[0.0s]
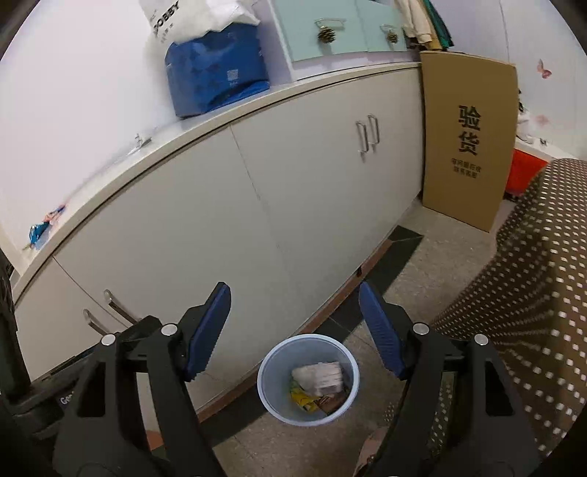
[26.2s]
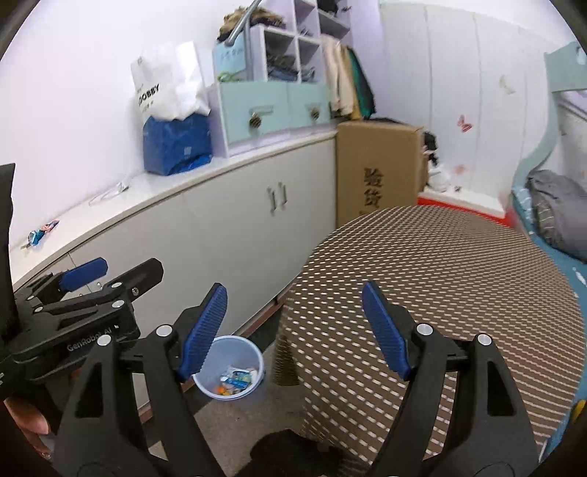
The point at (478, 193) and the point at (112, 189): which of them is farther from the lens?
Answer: The point at (478, 193)
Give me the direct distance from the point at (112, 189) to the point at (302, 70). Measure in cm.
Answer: 113.7 centimeters
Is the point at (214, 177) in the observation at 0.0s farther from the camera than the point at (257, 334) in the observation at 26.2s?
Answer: No
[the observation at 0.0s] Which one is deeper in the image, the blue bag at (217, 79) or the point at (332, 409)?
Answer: The point at (332, 409)
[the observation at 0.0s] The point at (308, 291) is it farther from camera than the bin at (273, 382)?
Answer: Yes
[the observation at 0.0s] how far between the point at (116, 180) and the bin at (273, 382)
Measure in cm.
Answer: 59.5 centimeters
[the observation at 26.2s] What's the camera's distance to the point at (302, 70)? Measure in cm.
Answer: 106.3 centimeters
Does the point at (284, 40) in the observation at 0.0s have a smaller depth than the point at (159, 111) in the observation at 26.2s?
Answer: Yes
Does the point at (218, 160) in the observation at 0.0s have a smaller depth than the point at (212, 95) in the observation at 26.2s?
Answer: Yes
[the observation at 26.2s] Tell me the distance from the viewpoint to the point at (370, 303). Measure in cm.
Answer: 10.2 centimeters
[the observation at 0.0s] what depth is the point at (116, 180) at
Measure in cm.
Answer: 24.6 centimeters
